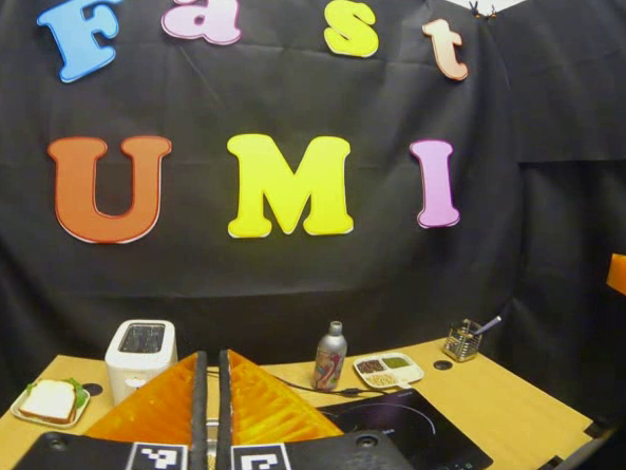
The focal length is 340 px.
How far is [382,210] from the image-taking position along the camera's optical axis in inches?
36.93

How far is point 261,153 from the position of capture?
805 millimetres

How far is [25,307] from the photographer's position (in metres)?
0.596

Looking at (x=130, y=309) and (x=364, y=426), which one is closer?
(x=364, y=426)

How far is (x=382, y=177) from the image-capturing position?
936 mm

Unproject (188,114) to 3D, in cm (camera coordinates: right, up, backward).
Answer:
(-29.5, 33.7, -73.9)

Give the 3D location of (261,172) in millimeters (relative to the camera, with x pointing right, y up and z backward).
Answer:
(-124, 173, -809)

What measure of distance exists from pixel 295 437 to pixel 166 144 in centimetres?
78.2

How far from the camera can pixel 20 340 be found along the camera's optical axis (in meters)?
0.578

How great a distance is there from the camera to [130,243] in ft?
2.310

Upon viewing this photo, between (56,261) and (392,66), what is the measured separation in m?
1.159

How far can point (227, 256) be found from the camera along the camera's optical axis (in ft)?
2.624

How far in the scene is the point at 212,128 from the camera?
2.506ft

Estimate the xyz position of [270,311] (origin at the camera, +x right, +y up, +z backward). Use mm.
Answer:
(-102, -224, -851)

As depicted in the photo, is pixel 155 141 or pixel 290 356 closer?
pixel 155 141

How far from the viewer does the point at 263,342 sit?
2.803ft

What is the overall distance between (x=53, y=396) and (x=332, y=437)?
604mm

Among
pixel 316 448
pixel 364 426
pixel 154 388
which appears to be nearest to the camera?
pixel 316 448

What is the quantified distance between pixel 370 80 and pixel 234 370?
1.008 metres

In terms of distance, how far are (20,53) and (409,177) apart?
1194mm

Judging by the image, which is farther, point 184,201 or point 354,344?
point 354,344

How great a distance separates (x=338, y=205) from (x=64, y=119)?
29.66 inches

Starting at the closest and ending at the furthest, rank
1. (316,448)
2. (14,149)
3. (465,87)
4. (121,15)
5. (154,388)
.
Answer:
(316,448) < (154,388) < (14,149) < (121,15) < (465,87)
